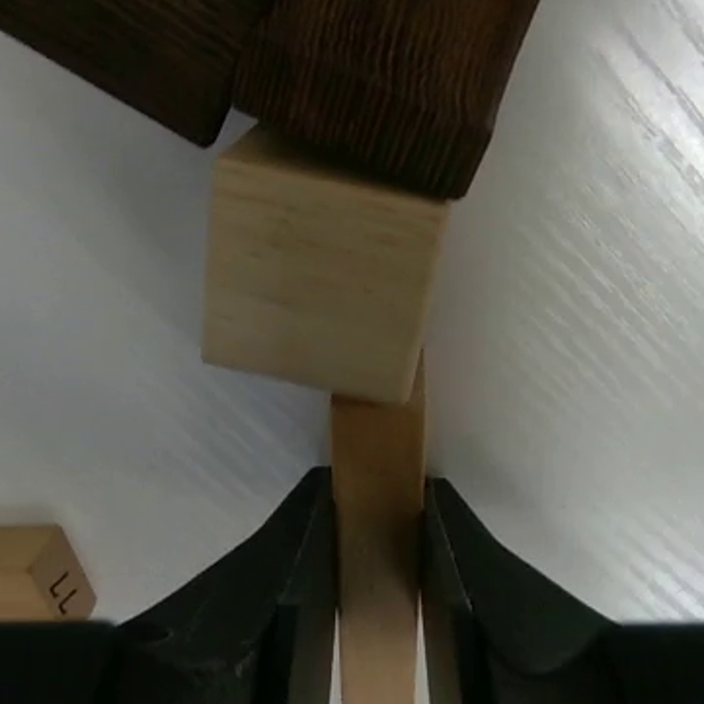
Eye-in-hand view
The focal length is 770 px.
Along the image's vertical axis, the thin tan block seen at x=377, y=439 is displaced from the dark brown curved block seen at x=381, y=57 in this direction: down.
Looking at the image, the dark brown curved block seen at x=381, y=57 is positioned relative to the tan cube seen at x=324, y=254 in this vertical direction: up.
